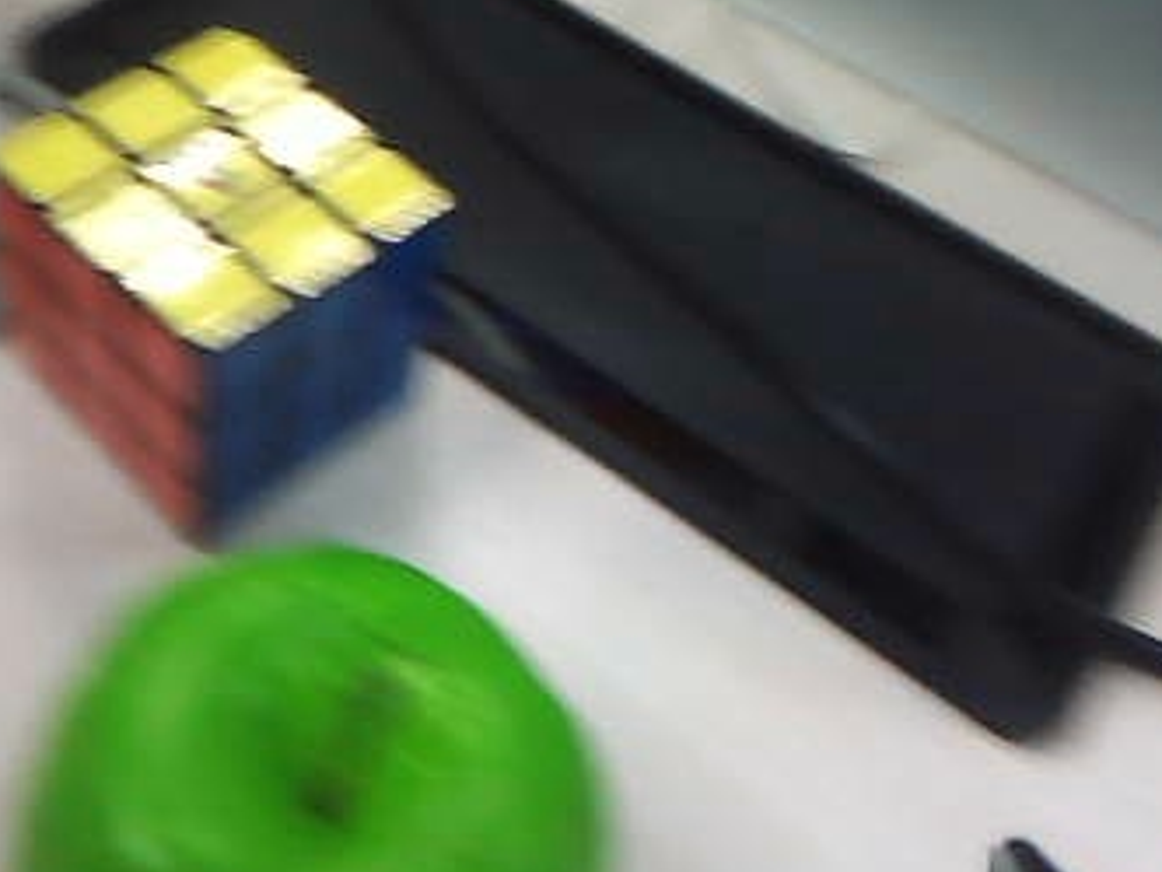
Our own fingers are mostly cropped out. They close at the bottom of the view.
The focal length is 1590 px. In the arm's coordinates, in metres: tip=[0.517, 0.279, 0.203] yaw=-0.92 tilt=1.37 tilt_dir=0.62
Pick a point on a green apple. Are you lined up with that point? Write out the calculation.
Green apple: at (313, 824)
Spot straight below the gripper: below the picture
Offset right in the picture ≈ -0.002 m
Offset up in the picture ≈ 0.048 m
Picture right, in the arm's axes = (cos(yaw), sin(yaw)) = (cos(-0.92), sin(-0.92)) = (0.606, -0.796)
Picture up, in the arm's axes = (-sin(yaw), cos(yaw)) = (0.796, 0.606)
Move = offset right · picture right + offset up · picture up = -0.002 · (0.606, -0.796) + 0.048 · (0.796, 0.606) = (0.037, 0.031) m
Target = tip + move = (0.517, 0.279) + (0.037, 0.031) = (0.554, 0.310) m
Distance to move = √(0.037² + 0.031²) = 0.048 m
Lined up (within 0.02 m)? 0.048 ≥ 0.02, so no
